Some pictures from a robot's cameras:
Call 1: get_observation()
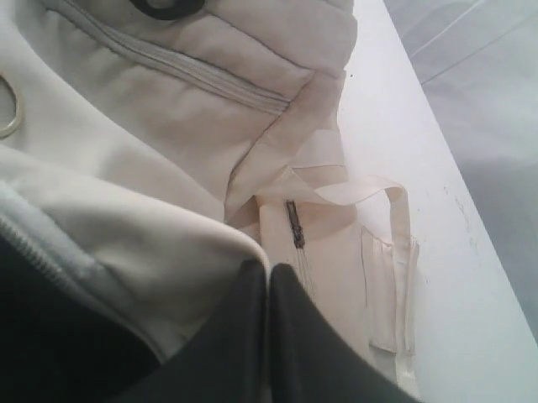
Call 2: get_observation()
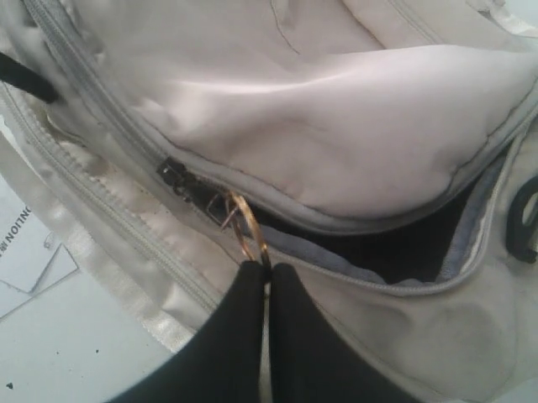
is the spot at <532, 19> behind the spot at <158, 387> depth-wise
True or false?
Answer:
True
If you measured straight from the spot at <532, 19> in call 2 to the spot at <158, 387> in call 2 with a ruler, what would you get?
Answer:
Approx. 0.492 meters
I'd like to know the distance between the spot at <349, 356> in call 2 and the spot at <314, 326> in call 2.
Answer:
Approx. 0.011 meters
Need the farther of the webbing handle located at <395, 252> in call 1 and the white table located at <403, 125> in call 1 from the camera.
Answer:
The white table
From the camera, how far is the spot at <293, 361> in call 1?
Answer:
Approx. 0.071 meters
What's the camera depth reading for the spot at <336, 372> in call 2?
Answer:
Approx. 0.068 meters
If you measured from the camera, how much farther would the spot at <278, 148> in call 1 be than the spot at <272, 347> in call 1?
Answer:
Approx. 0.215 meters
